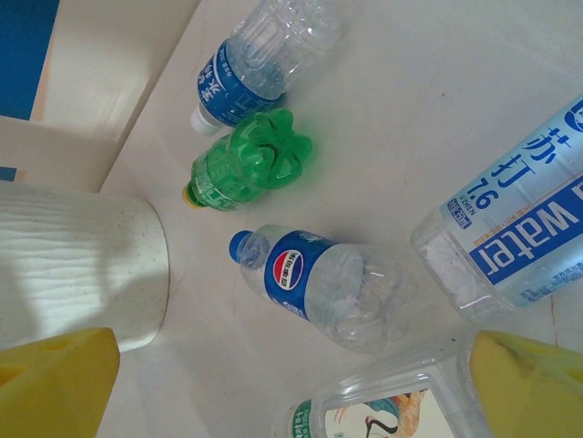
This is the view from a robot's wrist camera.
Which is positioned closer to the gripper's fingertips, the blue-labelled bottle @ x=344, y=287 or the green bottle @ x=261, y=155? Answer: the blue-labelled bottle
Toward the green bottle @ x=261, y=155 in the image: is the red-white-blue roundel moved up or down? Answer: up
